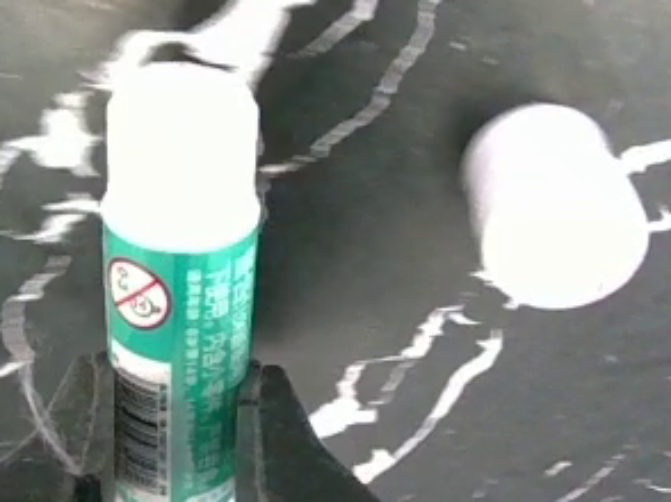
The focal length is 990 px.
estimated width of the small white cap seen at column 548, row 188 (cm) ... 2
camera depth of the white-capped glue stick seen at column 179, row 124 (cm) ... 11
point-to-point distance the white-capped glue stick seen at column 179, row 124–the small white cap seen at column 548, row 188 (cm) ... 5
